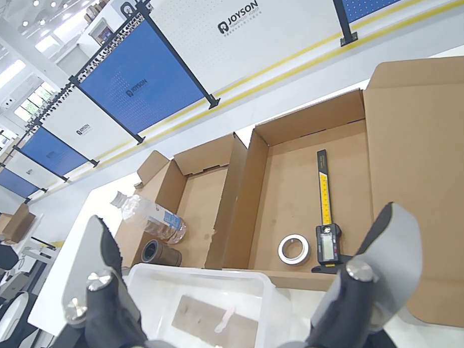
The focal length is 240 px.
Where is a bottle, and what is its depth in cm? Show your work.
Position in the image: (140, 212)
Edges: (113, 199), (184, 234)
Size in the image = sqrt((184 - 113)^2 + (234 - 199)^2) = 79 px
True size ≈ 17.3 cm
Distance = focal length * true size / size in the image = 240 * 17.3 / 79 = 52.6 cm
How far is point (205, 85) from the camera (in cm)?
266.5
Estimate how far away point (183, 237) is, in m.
0.568
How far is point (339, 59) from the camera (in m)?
1.847
